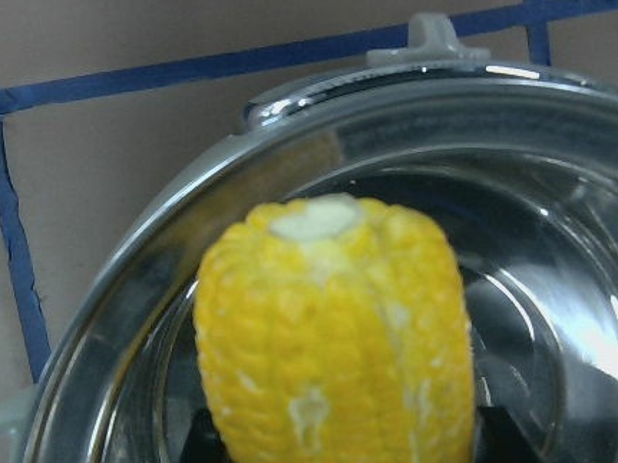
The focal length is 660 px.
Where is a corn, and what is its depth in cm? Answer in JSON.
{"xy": [333, 323], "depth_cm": 13.2}
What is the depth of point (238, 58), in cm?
28.8
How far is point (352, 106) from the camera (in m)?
0.164
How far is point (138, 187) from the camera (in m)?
0.290
